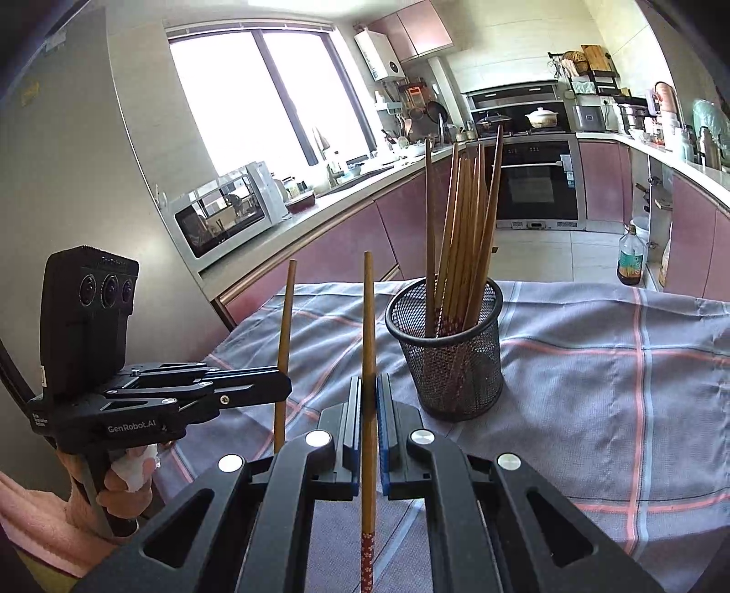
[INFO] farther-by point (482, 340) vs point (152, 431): 85 mm.
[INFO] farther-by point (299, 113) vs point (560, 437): 1349 mm.
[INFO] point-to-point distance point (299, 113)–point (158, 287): 1697 mm.
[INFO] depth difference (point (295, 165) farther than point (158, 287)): 1102 mm.
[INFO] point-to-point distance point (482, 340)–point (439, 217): 1555 mm.
